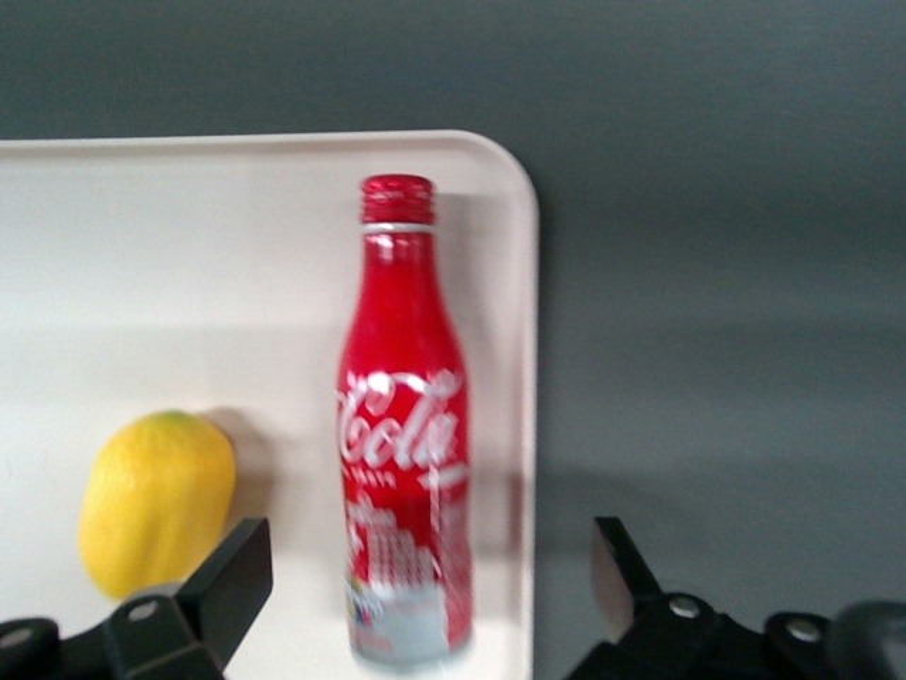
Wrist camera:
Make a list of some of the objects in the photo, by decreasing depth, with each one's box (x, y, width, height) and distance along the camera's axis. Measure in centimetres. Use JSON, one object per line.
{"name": "white tray", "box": [0, 132, 538, 548], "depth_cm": 24.5}
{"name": "yellow mango", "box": [78, 411, 158, 188], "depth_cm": 21.1}
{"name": "red coca-cola bottle", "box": [337, 174, 136, 492], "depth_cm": 19.6}

